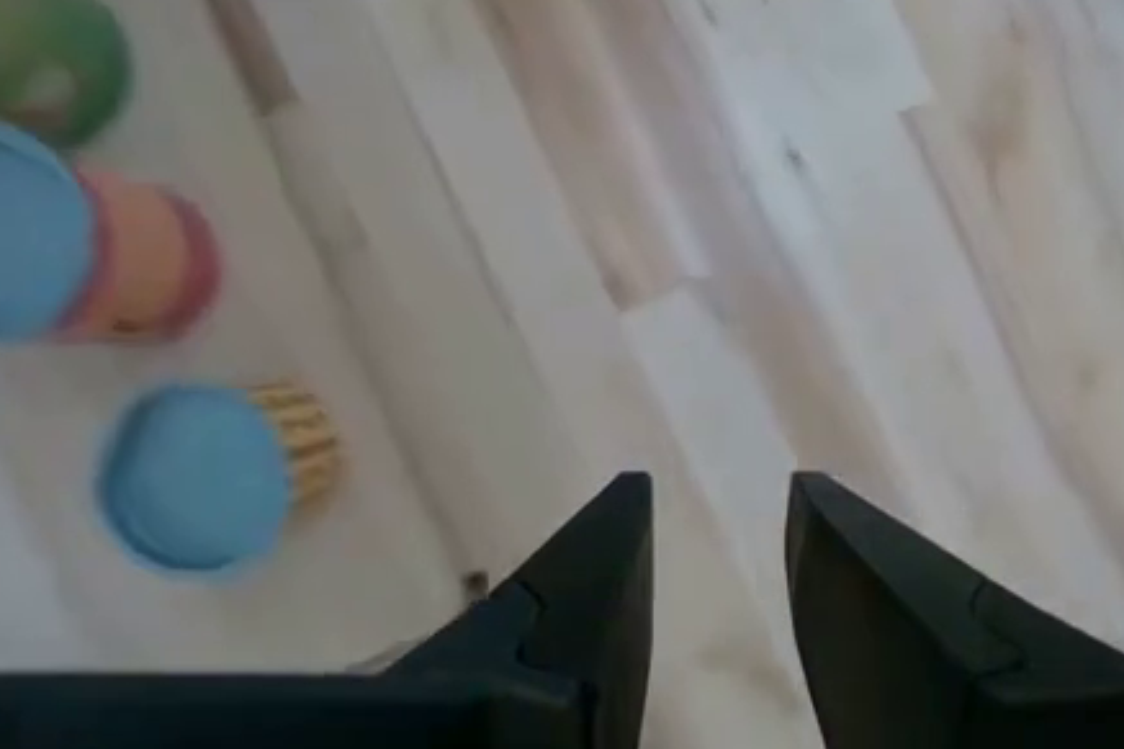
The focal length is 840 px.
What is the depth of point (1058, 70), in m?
0.39
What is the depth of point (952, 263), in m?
0.38
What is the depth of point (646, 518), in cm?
9.2
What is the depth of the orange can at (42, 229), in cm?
24.9
